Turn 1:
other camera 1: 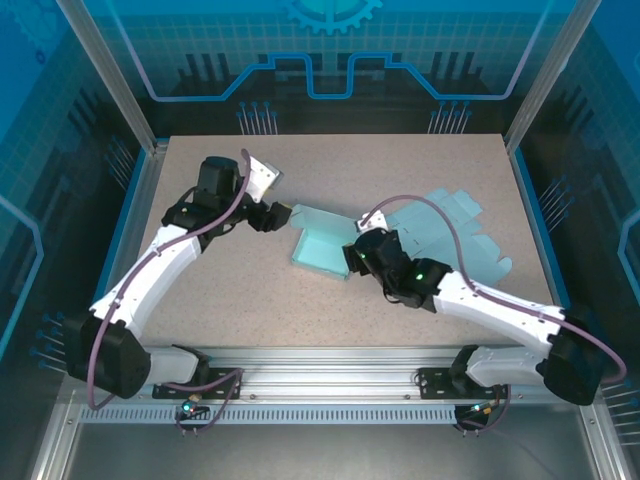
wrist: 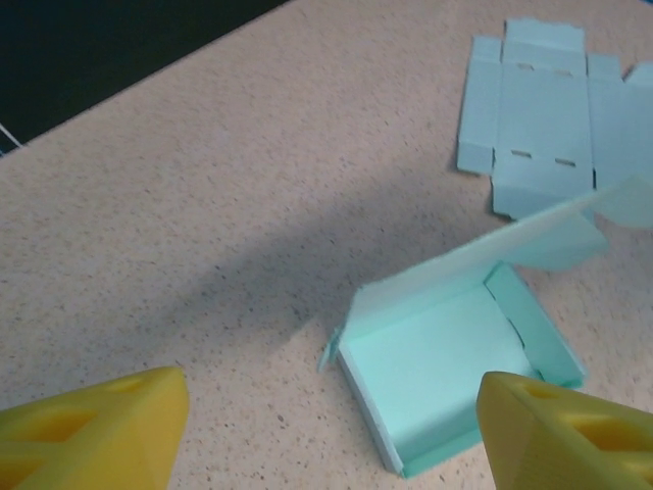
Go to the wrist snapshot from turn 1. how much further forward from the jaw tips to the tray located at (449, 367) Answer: 173 millimetres
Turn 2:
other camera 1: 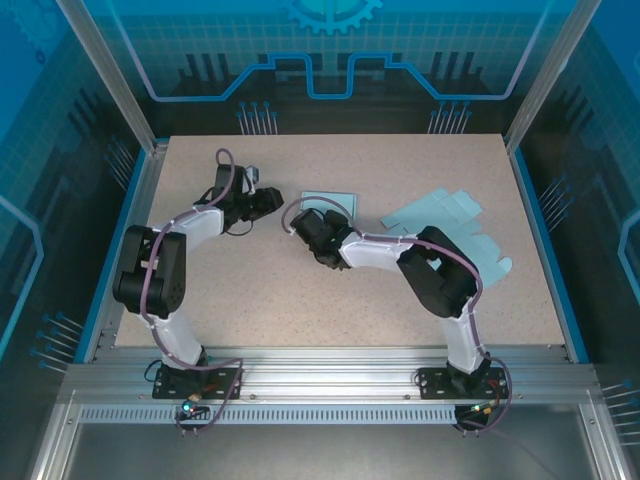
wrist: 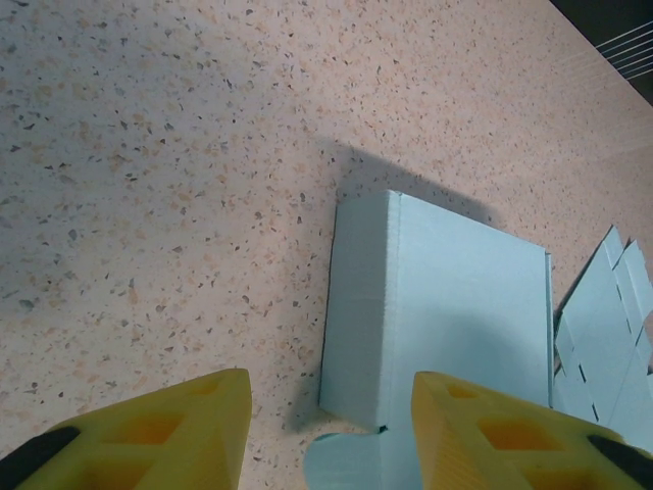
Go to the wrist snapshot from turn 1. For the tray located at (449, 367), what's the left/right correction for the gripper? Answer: Right by 94 millimetres
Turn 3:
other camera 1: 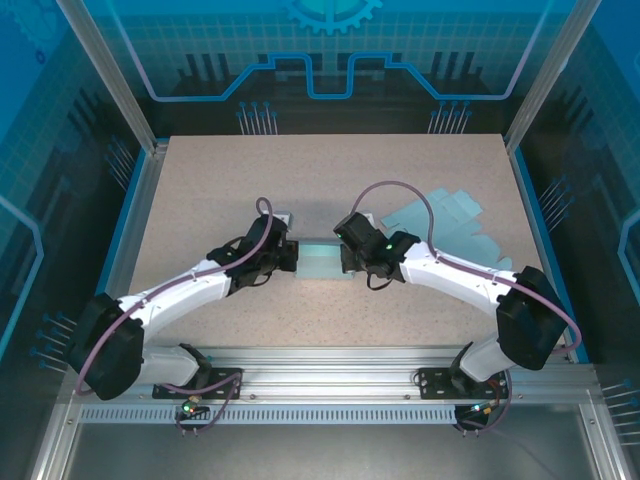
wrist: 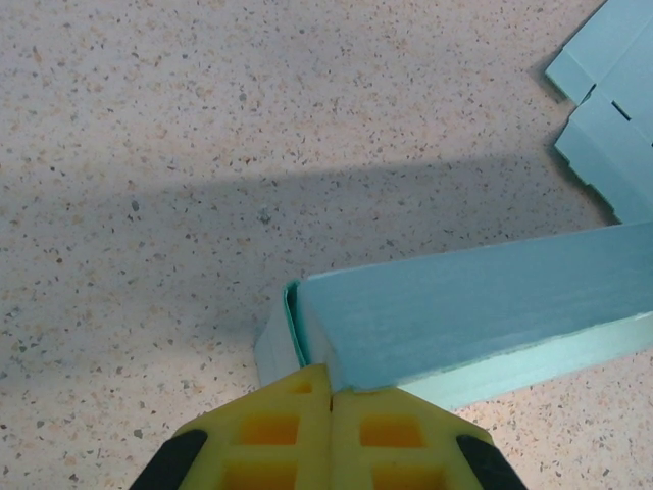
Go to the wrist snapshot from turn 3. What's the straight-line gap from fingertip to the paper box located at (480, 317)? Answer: 44 millimetres
